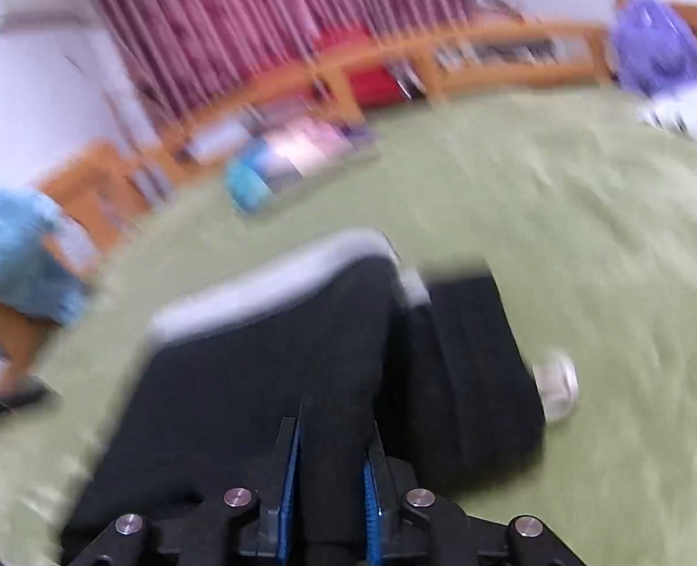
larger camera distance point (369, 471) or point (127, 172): Point (127, 172).
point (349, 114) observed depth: 1.04 m.
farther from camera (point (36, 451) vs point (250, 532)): Point (36, 451).
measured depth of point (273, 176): 0.70 m.
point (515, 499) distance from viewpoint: 0.16 m.
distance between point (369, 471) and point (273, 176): 0.68 m.
